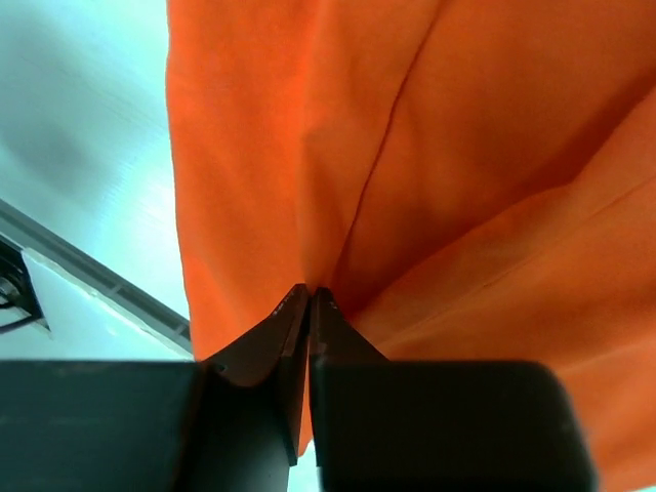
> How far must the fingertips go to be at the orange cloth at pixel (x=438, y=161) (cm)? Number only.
6.5
